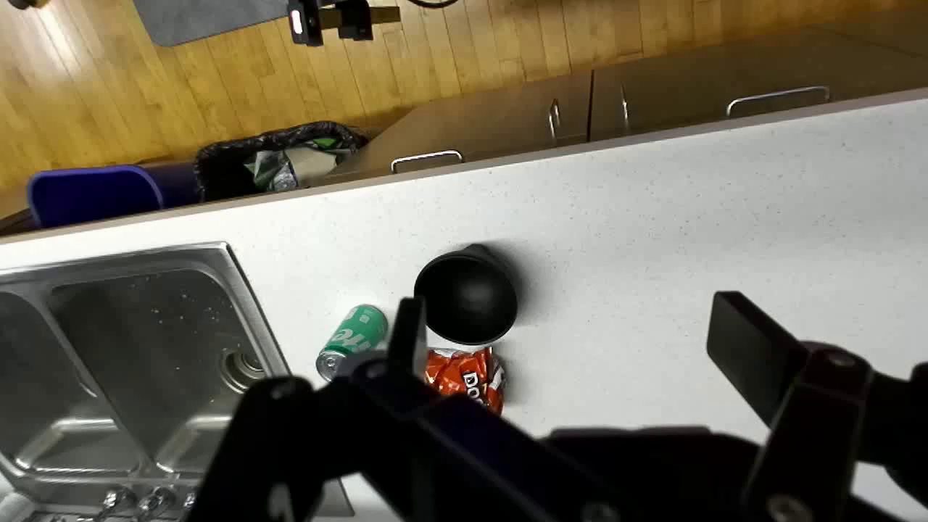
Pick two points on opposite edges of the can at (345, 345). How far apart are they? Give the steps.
True size ≈ 11.2 cm
Opposite edges: (319, 372), (380, 311)
Size in the image = √((380 − 319)² + (372 − 311)²) = 86 px
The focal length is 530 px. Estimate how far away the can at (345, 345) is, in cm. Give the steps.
Distance from the camera = focal length × true size / size in the image = 530 × 11.2 / 86 = 69.0 cm
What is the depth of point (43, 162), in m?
1.848
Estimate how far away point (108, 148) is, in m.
1.759
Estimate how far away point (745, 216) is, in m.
0.554
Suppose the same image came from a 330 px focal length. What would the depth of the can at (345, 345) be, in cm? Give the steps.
Distance from the camera = focal length × true size / size in the image = 330 × 11.2 / 86 = 43.0 cm
